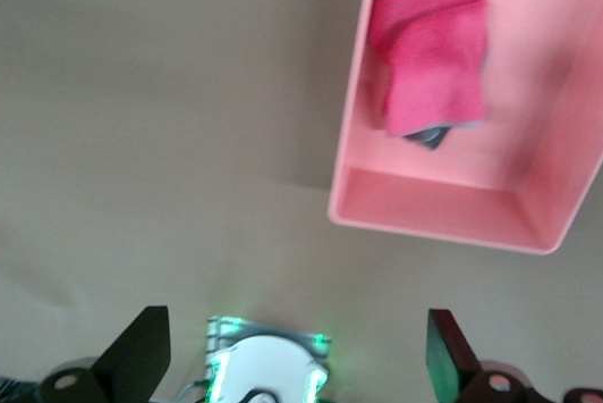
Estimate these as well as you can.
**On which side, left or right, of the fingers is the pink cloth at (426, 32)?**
Pretty sure it's right.

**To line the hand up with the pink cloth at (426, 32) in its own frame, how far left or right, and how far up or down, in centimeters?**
Move the gripper 10 centimeters to the right and 15 centimeters up.

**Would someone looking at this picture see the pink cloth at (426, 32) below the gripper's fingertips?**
No.

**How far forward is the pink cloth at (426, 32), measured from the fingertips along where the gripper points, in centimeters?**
27 centimeters in the pointing direction.

